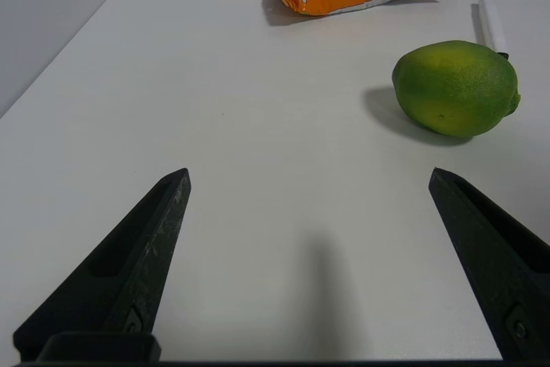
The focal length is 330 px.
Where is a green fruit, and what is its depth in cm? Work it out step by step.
Location: (456, 87)
Edge pixels: (445, 41), (469, 137)
Size in pixels = sqrt((469 - 445)**2 + (137 - 41)**2) = 99 px
Physical size ~ 8.1 cm
Depth = focal length * physical size / size in pixels = 330 * 8.1 / 99 = 27.0 cm
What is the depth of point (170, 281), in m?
0.223
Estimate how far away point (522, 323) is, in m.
0.089
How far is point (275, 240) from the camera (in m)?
0.238
